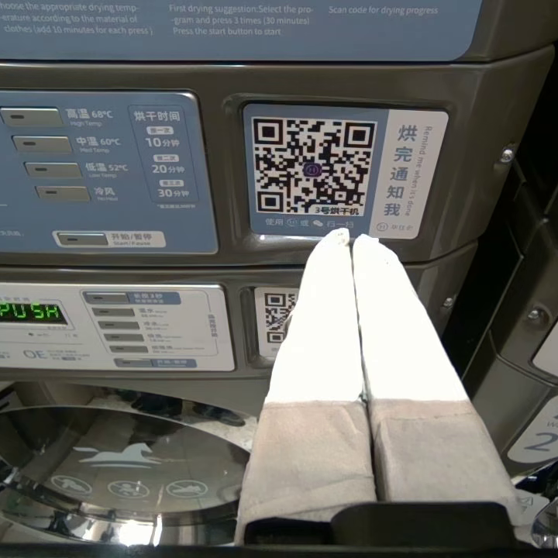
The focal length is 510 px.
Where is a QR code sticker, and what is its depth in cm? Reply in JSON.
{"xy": [312, 152], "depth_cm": 25.8}
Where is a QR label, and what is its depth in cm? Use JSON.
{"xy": [274, 297], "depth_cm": 34.5}
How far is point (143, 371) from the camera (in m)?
0.404
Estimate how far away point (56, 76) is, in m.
0.222
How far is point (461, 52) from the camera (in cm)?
21.9
